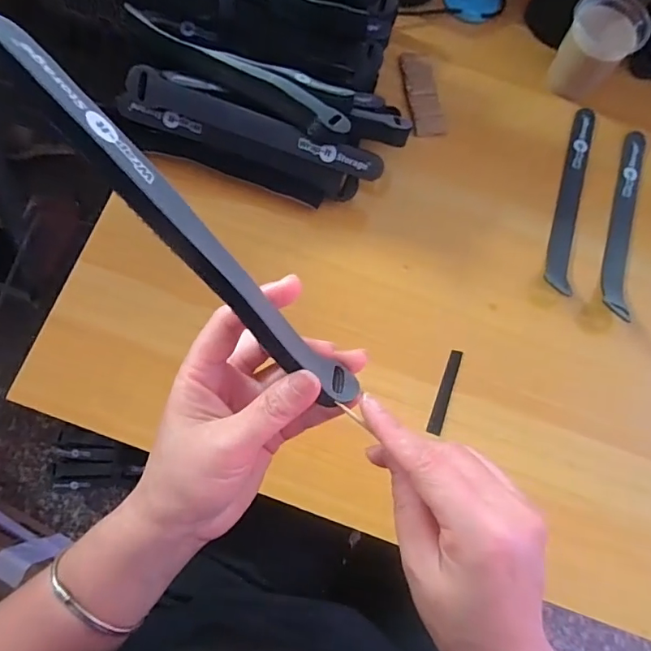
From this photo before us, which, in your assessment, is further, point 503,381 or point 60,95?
point 503,381

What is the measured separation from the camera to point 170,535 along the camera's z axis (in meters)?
0.223

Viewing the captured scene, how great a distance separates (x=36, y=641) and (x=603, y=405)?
17.32 inches

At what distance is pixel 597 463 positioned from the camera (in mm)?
410

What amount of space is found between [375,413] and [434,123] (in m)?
0.340

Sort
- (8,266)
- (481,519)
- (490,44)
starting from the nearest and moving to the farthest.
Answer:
(481,519)
(490,44)
(8,266)

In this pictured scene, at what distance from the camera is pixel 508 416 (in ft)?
1.315

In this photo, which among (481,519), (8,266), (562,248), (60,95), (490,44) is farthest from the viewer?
(8,266)

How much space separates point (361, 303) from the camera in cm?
43.1

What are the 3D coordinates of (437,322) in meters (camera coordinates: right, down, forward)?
(0.094, -0.001, 0.404)

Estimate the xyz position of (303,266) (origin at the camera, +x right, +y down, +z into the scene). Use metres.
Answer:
(-0.021, -0.053, 0.442)

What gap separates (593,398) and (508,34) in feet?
1.267

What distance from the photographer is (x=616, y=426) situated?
1.358 feet

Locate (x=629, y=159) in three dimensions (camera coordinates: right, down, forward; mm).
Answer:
(294, -160, 485)

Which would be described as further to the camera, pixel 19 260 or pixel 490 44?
pixel 19 260

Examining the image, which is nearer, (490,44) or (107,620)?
(107,620)

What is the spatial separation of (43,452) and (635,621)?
832 millimetres

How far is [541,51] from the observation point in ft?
1.703

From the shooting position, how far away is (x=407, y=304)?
0.419m

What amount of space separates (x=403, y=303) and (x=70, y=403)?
284 millimetres

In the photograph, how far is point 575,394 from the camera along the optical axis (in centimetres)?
41.8

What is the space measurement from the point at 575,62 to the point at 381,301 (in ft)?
0.965

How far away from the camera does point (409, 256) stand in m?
0.446
